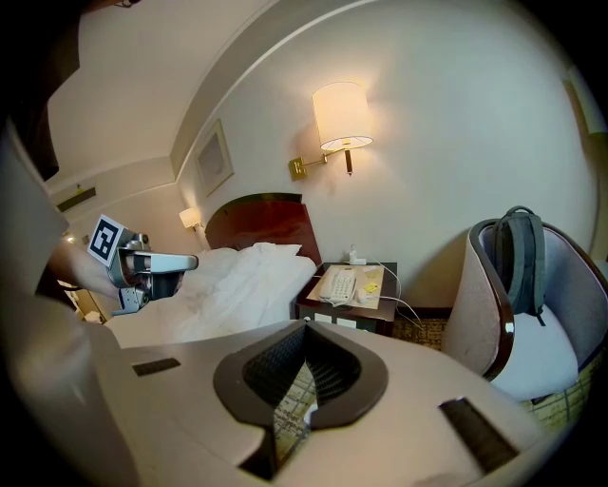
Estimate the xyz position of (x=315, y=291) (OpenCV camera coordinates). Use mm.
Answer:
(66, 247, 782)

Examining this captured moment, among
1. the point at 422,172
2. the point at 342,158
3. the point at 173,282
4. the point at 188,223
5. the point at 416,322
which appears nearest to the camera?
the point at 173,282

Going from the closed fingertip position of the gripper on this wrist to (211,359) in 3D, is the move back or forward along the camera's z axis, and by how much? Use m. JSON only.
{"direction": "back", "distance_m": 0.059}

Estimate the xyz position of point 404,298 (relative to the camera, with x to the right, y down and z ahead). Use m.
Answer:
(0.709, 0.360, 0.868)

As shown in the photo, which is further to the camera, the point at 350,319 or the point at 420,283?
the point at 420,283

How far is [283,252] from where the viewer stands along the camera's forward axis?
103.0 centimetres

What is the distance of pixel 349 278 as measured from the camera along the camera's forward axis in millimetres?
716

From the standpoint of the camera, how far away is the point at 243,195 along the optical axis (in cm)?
126.0

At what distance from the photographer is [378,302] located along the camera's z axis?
563 mm

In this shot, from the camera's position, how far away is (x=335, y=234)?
95.0cm

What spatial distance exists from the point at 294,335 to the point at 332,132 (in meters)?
0.68

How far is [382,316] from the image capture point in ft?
1.62

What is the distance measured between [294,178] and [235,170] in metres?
0.69

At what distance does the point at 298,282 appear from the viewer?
2.927 feet

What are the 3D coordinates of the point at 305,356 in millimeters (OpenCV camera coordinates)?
(1, 84, 95)

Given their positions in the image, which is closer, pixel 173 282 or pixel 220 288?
pixel 173 282

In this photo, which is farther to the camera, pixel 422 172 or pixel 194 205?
pixel 194 205

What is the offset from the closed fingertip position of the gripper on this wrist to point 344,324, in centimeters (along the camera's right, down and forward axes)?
(18.6, 29.1, 47.5)

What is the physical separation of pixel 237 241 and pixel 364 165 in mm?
1510

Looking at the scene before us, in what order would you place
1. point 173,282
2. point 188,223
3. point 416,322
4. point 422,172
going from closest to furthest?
point 173,282 → point 422,172 → point 416,322 → point 188,223

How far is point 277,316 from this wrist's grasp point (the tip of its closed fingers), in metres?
0.69

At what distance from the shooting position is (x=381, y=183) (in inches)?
26.58

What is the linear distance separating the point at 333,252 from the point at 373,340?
96.7cm

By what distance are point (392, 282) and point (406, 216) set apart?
14.13 inches

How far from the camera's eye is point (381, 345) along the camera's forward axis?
0.06 m

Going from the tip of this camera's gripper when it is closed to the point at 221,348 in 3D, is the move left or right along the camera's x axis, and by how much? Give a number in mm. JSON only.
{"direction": "left", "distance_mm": 32}

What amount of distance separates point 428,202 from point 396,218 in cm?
19.2
